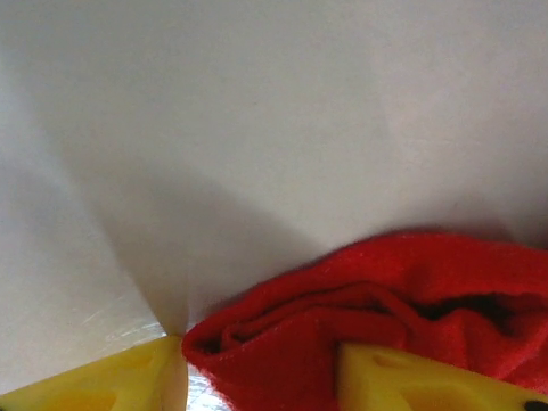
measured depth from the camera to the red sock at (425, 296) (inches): 3.3
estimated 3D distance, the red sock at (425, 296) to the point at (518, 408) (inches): 0.9
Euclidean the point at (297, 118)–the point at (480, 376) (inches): 2.0
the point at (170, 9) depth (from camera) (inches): 1.9
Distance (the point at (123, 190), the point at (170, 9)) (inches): 1.0
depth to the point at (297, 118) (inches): 2.4
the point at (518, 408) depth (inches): 2.5
